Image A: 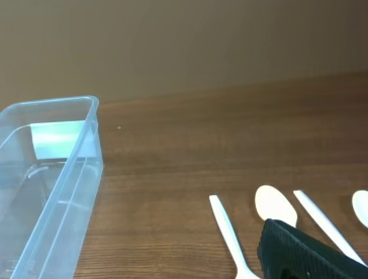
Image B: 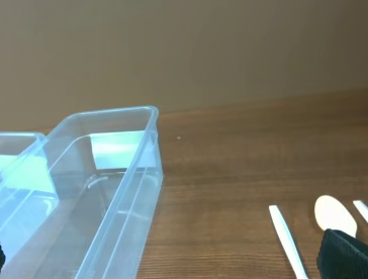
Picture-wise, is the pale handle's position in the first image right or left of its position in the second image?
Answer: Left
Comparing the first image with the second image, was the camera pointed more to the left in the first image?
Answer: No
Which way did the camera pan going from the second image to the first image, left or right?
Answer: Right
